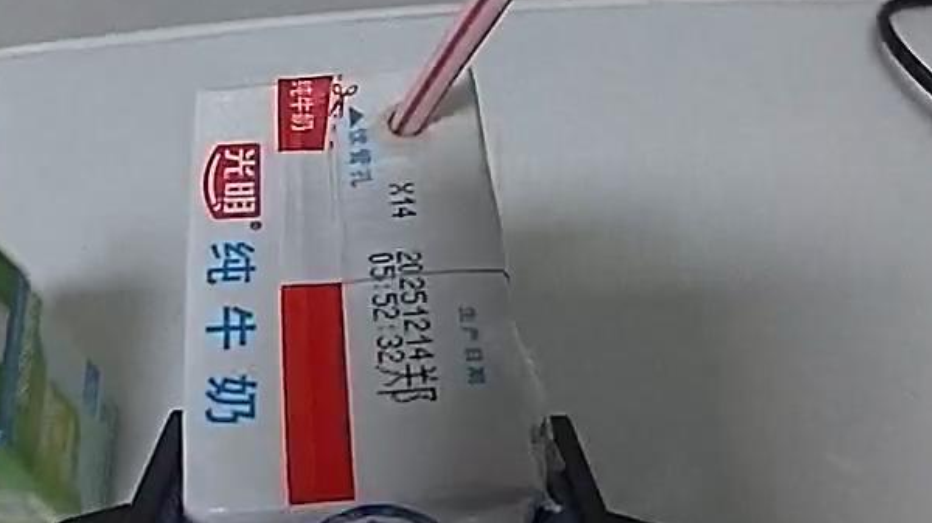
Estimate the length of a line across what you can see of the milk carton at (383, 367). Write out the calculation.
Physical size: about 3.9 cm
Edge pixels: (185, 367), (525, 367)
Apparent size = 525 - 185 = 340 px
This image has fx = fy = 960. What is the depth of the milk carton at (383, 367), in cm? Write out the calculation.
Distance = focal length * physical size / apparent size = 960 * 3.9 / 340 = 11.0 cm
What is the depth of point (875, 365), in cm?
26.1
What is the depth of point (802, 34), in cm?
34.8
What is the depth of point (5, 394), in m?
0.208
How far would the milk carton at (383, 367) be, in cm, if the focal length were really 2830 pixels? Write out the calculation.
Distance = focal length * physical size / apparent size = 2830 * 3.9 / 340 = 32.5 cm
